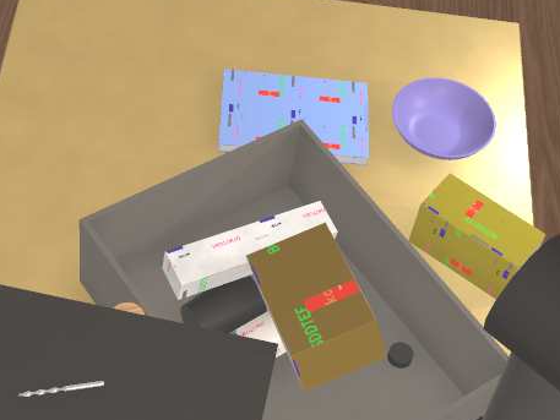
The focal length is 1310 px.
Question: Distance of the spot at pixel (330, 52) from the lens? (Unit: feet) A rough figure will do. Tell me briefly.
Answer: I'd estimate 6 feet.

Question: distance camera the book seen at (289, 102)
(Unit: feet) A rough figure will do. Tell me briefly.
Answer: That's 6 feet.

Question: please estimate depth for the box seen at (316, 306)
(Unit: feet) A rough figure will do. Tell me briefly.
Answer: It's roughly 4 feet from the lens.

